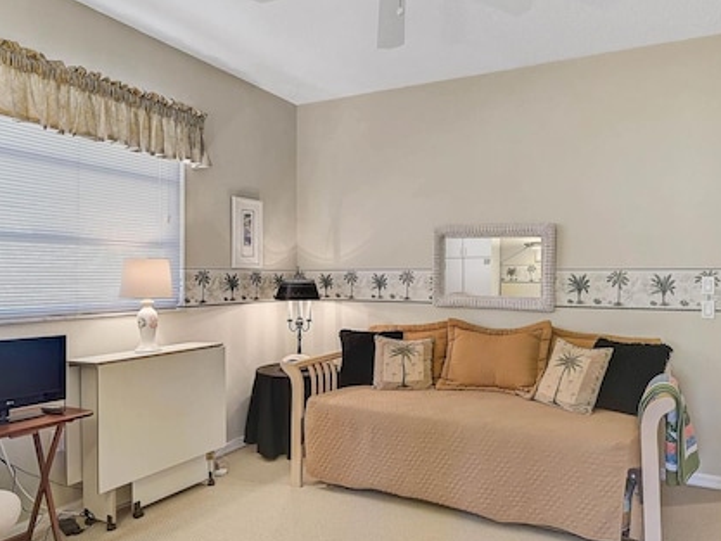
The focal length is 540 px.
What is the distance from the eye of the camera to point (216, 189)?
4.00 m

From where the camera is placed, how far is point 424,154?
164 inches

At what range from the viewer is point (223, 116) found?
4.07 m

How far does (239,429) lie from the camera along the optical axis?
4.18m

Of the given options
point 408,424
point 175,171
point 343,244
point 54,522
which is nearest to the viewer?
point 54,522

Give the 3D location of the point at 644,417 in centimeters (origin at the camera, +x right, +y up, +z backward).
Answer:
(132, -68, -233)

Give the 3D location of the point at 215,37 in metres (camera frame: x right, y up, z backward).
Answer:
(-0.88, 1.45, -3.50)

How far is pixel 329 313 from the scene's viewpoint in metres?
4.60

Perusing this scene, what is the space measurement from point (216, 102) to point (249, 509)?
2.73 metres

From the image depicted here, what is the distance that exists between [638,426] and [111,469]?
105 inches

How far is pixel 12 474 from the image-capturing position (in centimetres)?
286

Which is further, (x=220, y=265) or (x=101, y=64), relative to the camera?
(x=220, y=265)

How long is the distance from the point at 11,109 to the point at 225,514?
2.31 m

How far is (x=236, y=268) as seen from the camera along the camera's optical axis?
13.7ft

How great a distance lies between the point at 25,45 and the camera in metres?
2.95

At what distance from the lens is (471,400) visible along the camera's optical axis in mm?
3203

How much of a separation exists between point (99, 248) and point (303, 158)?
1.97 metres

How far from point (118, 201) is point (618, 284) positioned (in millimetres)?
3174

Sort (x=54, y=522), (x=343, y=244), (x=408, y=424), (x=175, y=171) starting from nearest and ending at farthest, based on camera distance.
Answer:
(x=54, y=522)
(x=408, y=424)
(x=175, y=171)
(x=343, y=244)

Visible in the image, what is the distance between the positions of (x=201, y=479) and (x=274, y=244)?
74.2 inches

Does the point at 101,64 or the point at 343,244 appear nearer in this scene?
the point at 101,64

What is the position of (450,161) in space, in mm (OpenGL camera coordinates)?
(701, 832, -4057)
